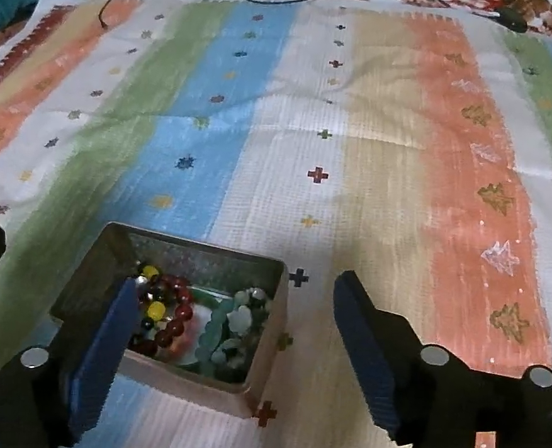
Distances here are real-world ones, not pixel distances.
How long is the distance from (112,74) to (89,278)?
38.9 cm

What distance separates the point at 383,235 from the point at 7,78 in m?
0.684

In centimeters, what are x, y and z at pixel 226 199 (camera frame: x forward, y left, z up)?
(36.9, 4.7, 2.3)

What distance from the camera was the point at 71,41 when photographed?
2.005 feet

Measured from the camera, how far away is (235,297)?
0.943ft

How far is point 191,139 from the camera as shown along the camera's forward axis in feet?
1.389

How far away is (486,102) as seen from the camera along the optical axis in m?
0.450

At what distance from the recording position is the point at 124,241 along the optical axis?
0.938 feet

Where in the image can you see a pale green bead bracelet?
[235,324]

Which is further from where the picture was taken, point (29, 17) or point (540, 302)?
point (29, 17)

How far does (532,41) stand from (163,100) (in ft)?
2.256

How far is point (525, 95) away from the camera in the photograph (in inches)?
18.34

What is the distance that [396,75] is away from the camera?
1.588 feet

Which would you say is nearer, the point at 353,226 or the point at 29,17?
the point at 353,226

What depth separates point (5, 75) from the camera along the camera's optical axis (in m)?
0.564

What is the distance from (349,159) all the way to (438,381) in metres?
0.335

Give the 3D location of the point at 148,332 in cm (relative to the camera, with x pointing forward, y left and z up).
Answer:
(27.0, 9.3, -8.2)

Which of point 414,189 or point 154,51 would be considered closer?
point 414,189

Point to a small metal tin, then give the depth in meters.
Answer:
(92, 273), 0.264 meters
